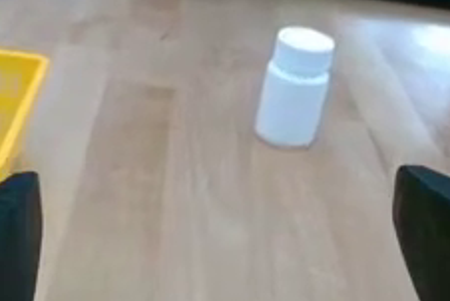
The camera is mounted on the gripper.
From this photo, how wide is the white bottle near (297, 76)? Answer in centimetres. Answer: Roughly 3.9 cm
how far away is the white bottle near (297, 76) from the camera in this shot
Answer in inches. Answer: Roughly 15.8 in
